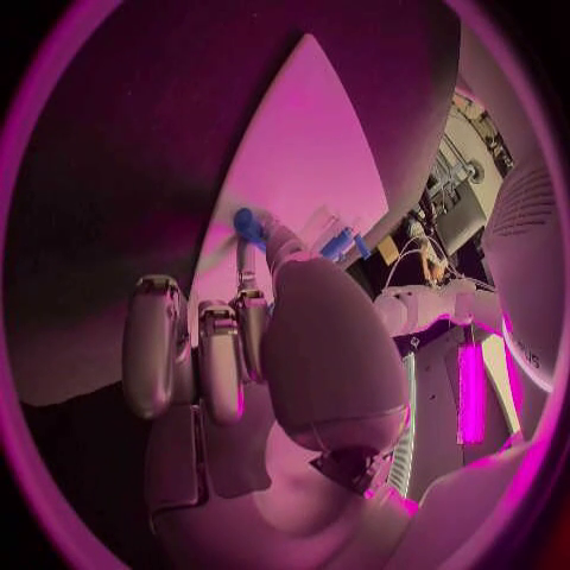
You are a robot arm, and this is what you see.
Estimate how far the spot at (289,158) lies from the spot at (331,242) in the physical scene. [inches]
It's about 5 inches.
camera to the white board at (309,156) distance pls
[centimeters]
Somewhere near 10 centimeters.
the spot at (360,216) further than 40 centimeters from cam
no
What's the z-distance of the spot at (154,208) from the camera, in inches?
Maybe 3 inches.
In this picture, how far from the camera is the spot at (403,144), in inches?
The spot at (403,144) sits about 5 inches away.
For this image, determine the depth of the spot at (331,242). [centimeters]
Roughly 20 centimeters from the viewpoint.
